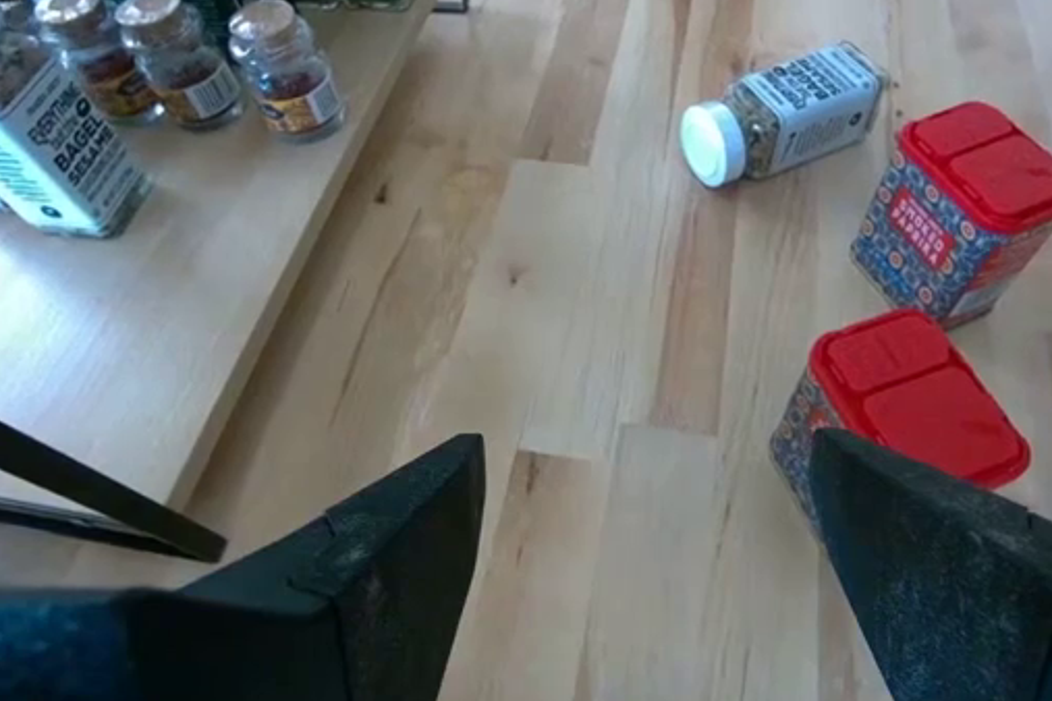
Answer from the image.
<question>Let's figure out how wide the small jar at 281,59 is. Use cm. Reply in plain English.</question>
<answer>3.8 cm or so.</answer>
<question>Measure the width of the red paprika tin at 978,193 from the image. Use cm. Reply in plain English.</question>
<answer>Approximately 8.9 cm.</answer>
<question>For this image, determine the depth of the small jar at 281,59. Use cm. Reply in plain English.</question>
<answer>31.2 cm from the camera.</answer>
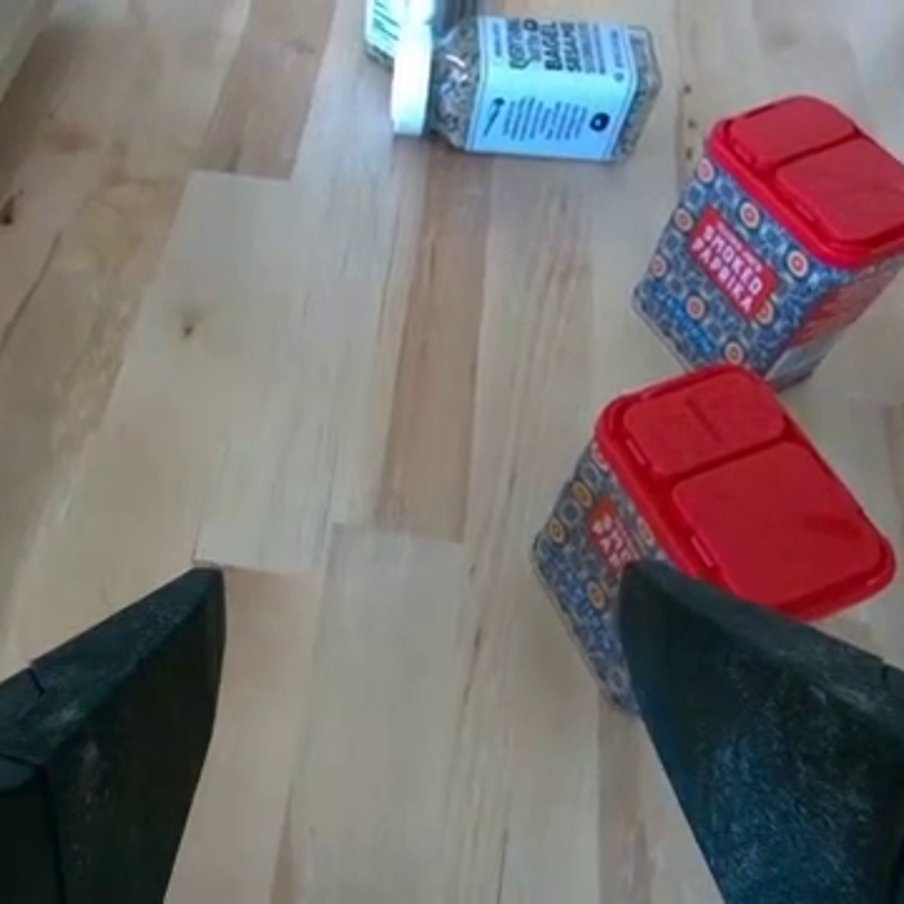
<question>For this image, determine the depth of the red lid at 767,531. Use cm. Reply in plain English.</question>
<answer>18.6 cm from the camera.</answer>
